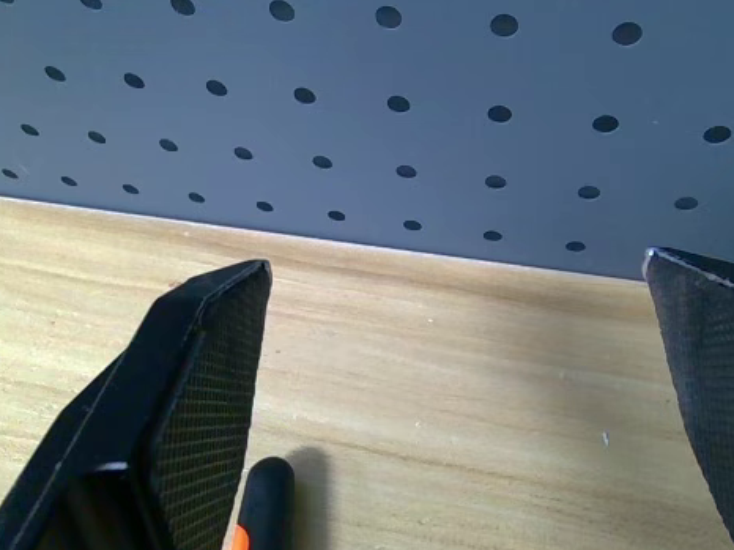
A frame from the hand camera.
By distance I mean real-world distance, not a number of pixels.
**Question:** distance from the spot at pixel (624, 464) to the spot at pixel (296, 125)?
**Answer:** 133 millimetres

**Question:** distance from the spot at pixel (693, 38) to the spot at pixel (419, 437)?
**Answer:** 121 millimetres

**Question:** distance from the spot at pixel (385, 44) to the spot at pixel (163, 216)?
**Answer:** 128 millimetres

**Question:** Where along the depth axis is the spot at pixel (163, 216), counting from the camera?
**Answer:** 241 millimetres

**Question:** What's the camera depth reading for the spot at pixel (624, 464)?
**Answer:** 164 millimetres

